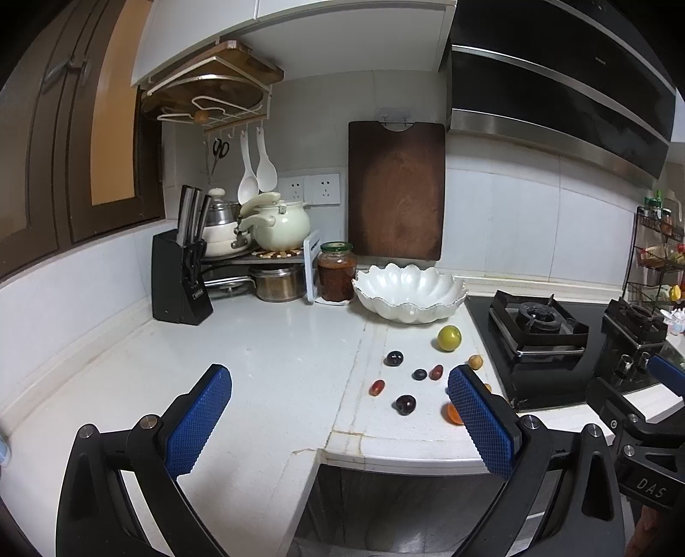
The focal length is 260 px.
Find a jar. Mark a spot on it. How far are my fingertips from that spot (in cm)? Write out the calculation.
Where the fingertips would meet: pixel (338, 359), depth ≈ 13.1 cm
Jar: pixel (336, 262), depth ≈ 65.1 cm
Forward = object depth - fingertip depth = 65.1 - 13.1 = 52.0 cm
Right of the fingertips ≈ -0.6 cm
Down from the fingertips ≈ -10.7 cm
Total distance = √(forward² + right² + down²) = √(52.0² + (-0.6)² + (-10.7)²) = 53.1 cm
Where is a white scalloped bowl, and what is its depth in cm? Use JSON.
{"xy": [410, 294], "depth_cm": 70.7}
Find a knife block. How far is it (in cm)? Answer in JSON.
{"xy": [179, 292], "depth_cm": 54.2}
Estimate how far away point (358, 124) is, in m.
0.621
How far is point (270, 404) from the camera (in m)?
0.358
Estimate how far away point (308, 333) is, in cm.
55.5
